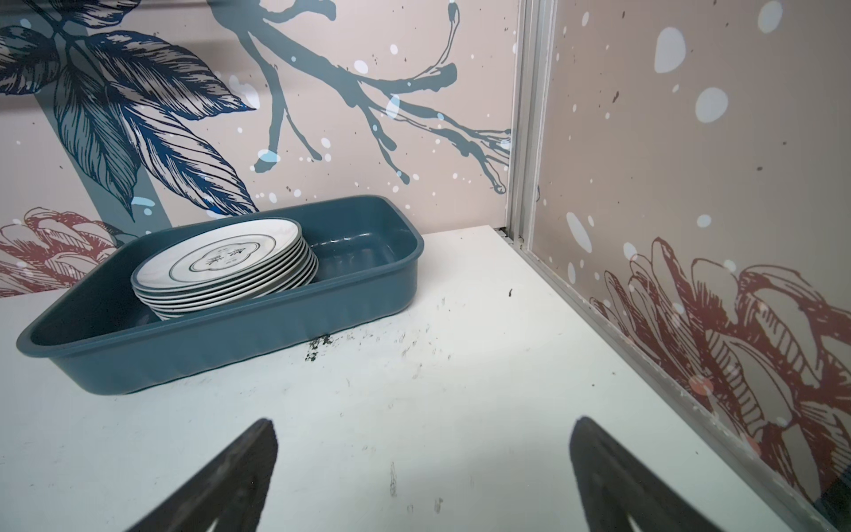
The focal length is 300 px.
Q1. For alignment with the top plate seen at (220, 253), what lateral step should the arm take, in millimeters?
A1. Left: 257 mm

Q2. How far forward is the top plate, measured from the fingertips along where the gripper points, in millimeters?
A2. About 287 mm

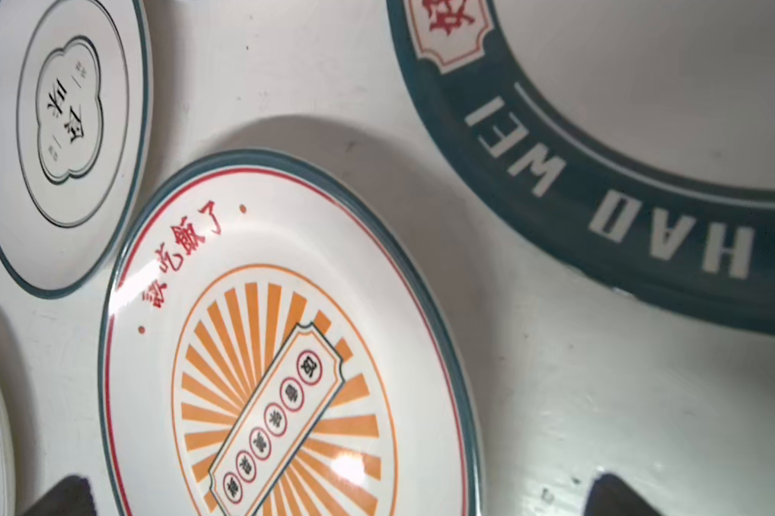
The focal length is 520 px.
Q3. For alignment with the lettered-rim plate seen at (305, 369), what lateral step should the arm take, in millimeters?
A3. Left: 11 mm

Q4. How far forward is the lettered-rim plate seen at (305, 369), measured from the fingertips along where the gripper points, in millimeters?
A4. About 78 mm

